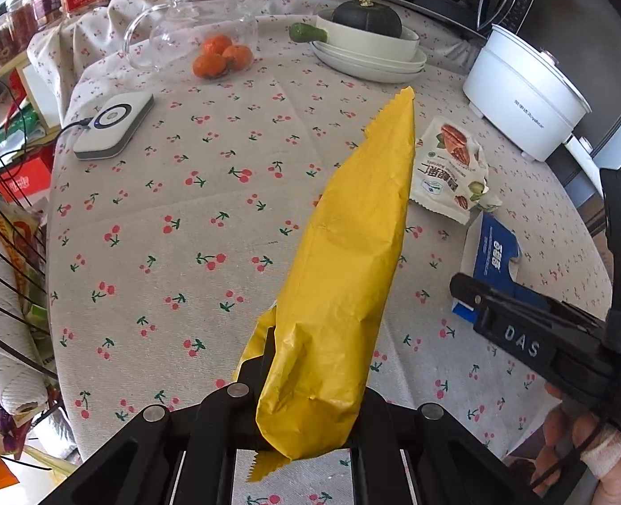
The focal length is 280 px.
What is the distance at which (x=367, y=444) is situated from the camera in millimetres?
56

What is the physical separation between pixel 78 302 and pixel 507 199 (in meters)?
0.413

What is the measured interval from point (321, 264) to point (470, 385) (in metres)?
0.167

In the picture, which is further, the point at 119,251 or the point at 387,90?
the point at 387,90

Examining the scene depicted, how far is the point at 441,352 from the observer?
164 mm

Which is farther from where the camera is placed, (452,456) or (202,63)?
(202,63)

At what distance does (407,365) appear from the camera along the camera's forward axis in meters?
0.156

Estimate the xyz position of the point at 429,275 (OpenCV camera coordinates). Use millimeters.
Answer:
(90, 16, 191)

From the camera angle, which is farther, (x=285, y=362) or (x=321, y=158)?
(x=321, y=158)

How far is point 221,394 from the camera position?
0.242ft

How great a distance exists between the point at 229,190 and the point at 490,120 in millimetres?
439

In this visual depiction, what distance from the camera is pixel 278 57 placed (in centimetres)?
30.8

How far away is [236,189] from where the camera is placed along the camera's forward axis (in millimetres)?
191

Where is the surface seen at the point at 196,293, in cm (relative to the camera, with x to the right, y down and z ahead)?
(-6.7, 2.4, 15.1)

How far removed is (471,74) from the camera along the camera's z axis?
358 mm

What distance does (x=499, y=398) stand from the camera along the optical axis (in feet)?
0.503

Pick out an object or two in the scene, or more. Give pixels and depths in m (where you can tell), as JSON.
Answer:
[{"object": "carton", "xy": [494, 259], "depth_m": 0.175}, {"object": "cherry-print tablecloth", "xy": [168, 232], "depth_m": 0.165}, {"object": "long yellow wrapper", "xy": [345, 259], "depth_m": 0.070}, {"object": "glass jug", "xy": [195, 27]}, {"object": "white electric pot", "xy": [525, 94]}]
